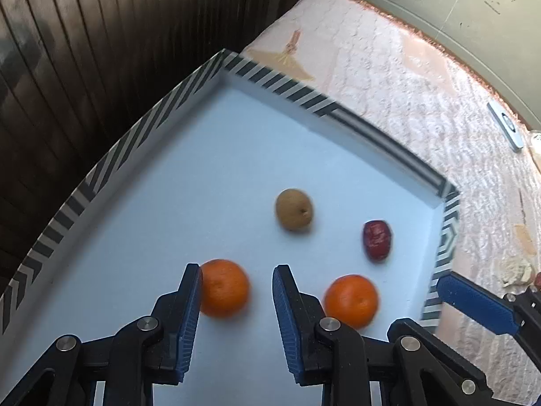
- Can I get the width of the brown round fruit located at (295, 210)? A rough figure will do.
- 0.02 m.
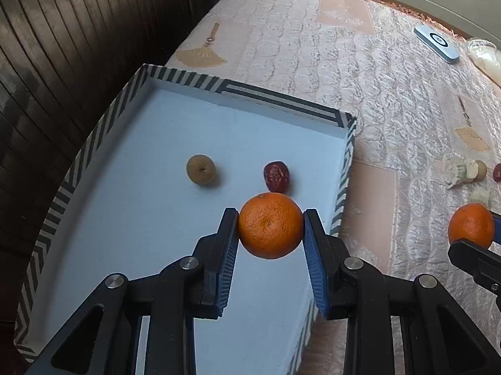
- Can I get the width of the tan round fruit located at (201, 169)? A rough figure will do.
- 0.02 m.
